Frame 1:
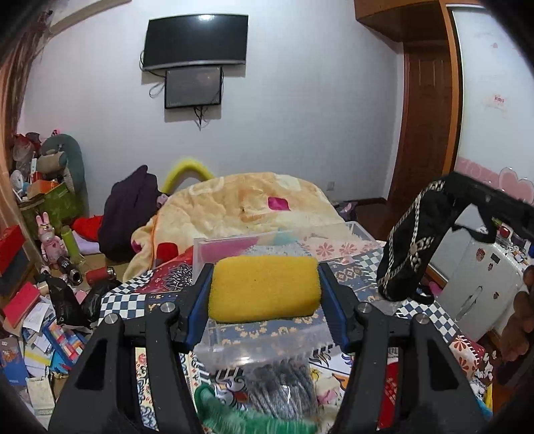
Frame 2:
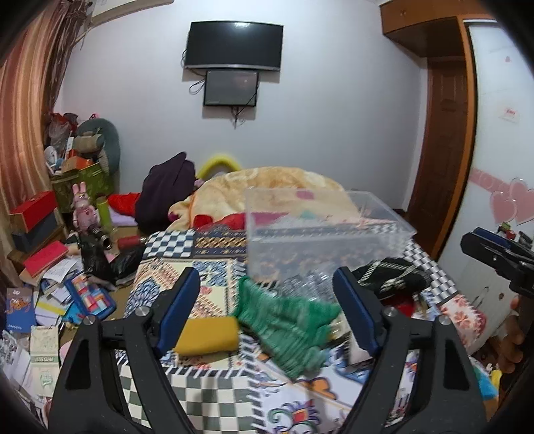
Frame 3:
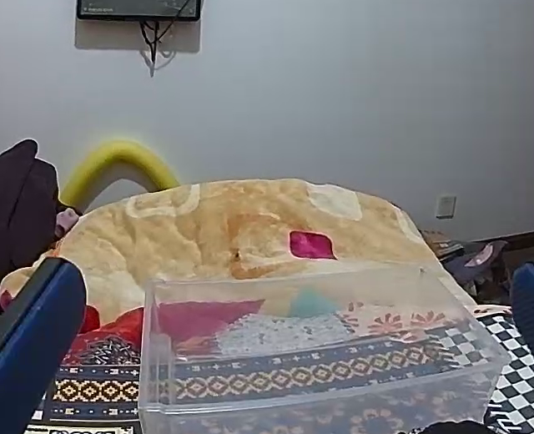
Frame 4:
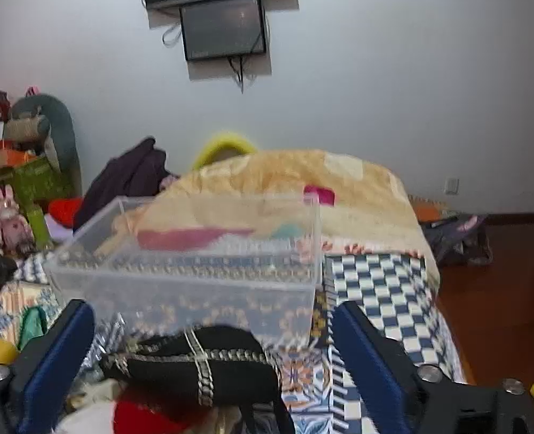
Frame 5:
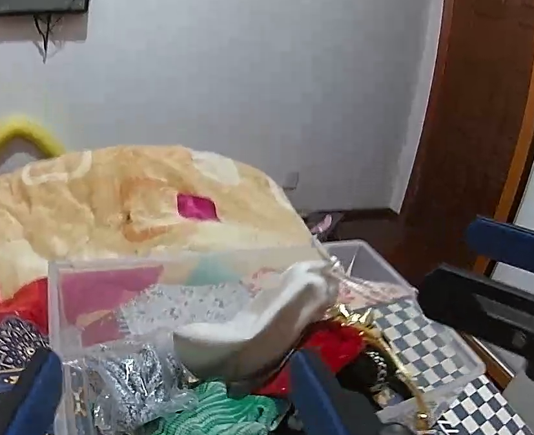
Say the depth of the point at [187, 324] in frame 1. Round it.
approximately 7 cm
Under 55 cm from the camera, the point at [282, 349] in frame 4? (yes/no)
yes
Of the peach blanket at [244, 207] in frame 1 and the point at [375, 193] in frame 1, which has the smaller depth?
the peach blanket at [244, 207] in frame 1
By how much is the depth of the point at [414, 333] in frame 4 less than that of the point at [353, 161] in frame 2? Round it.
151 cm
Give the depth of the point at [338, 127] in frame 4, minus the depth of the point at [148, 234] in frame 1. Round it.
100 cm
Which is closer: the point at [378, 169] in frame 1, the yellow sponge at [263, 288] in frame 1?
the yellow sponge at [263, 288] in frame 1
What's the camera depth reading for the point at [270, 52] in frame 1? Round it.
approximately 118 cm
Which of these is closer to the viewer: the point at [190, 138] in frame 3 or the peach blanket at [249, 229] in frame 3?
the peach blanket at [249, 229] in frame 3
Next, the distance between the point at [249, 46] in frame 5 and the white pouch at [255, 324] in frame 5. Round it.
approximately 160 cm
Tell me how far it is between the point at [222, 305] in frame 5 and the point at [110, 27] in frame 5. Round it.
approximately 134 cm
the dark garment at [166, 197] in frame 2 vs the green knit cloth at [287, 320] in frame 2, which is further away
the dark garment
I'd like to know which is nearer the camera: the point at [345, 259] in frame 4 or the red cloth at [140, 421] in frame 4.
the red cloth at [140, 421] in frame 4
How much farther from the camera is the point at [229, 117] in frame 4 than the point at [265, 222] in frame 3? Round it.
64 cm
